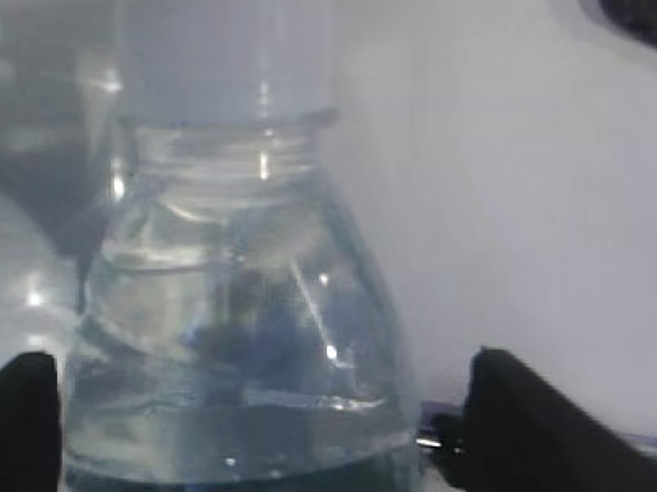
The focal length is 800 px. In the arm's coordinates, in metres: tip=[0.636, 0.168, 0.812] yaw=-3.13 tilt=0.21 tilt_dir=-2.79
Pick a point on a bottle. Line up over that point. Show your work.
Bottle: pixel (242, 404)
Spot straight below the gripper: (230, 320)
Error right in the image ≈ 0.001 m
Error up in the image ≈ -0.014 m
Image right, in the arm's axes = (cos(yaw), sin(yaw)) = (cos(-3.13), sin(-3.13)) = (-1.000, -0.012)
Image up, in the arm's axes = (-sin(yaw), cos(yaw)) = (0.012, -1.000)
Move = error right · image right + error up · image up = 0.001 · (-1.000, -0.012) + (-0.014) · (0.012, -1.000) = (-0.001, 0.014) m
Goal = tip + move = (0.636, 0.168) + (-0.001, 0.014) = (0.635, 0.182) m
Distance to move = √((-0.001)² + 0.014²) = 0.014 m
Lined up to begin with (within 0.02 m)? 0.014 < 0.02, so yes
